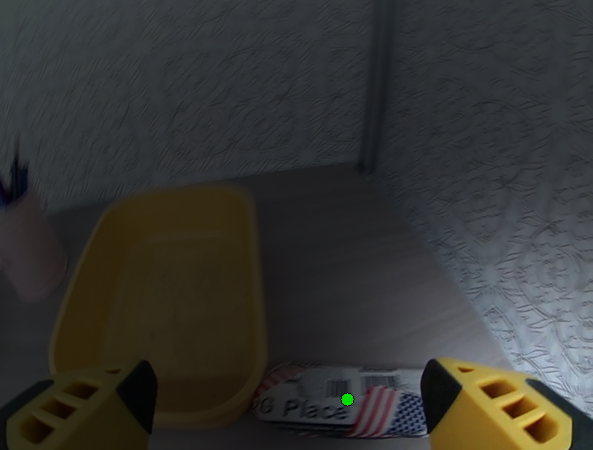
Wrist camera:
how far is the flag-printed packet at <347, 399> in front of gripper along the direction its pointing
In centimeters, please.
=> 4.9 cm
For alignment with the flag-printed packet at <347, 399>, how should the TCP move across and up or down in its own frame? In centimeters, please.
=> right 3.2 cm and down 9.5 cm
